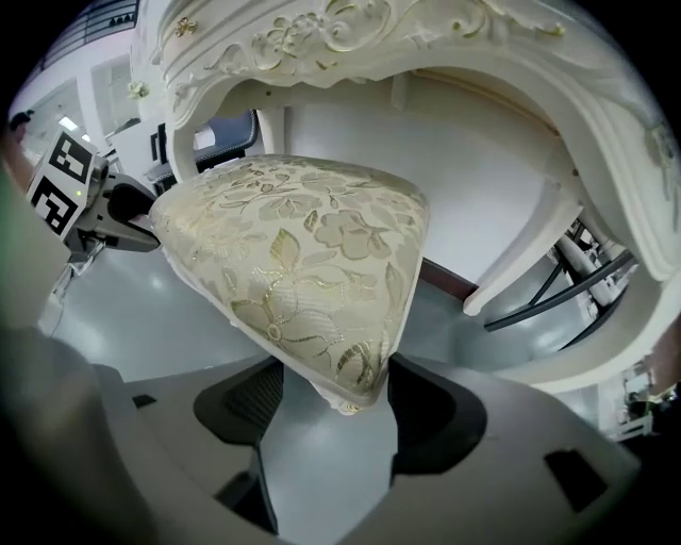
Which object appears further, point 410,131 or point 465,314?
point 465,314

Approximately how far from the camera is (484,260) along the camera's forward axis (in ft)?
1.334

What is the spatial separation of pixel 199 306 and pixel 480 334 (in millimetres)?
944

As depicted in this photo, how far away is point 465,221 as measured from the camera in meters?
0.378

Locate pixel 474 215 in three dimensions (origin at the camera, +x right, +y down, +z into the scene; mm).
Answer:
(367, -162, 353)

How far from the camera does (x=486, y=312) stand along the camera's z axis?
1.582 feet

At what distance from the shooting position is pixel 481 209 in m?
0.330

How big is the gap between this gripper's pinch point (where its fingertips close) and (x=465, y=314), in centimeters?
58.6

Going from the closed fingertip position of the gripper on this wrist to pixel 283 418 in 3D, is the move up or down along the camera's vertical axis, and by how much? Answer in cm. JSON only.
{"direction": "down", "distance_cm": 27.4}

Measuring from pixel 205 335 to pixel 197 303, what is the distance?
0.127 meters

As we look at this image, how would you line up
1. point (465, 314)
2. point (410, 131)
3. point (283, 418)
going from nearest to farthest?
point (283, 418) → point (410, 131) → point (465, 314)

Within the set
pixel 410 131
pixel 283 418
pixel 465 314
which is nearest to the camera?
pixel 283 418

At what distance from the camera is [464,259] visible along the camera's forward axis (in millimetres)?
448

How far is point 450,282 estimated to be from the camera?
1.687 ft

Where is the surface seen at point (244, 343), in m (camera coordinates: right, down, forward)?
(-0.260, 0.185, 0.376)

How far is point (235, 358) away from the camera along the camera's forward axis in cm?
34.9

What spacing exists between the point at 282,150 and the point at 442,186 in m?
0.577

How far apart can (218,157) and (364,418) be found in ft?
2.988

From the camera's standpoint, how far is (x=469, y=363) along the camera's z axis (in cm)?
37.3

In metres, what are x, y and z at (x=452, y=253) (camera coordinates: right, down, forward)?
(0.368, -0.068, 0.463)

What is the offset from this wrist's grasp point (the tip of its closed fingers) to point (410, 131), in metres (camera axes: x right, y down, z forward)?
(0.195, -0.441, 0.223)

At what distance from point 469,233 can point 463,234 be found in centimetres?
1.9

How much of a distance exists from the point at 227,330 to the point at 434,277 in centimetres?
70.2

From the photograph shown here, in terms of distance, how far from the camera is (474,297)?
440 mm
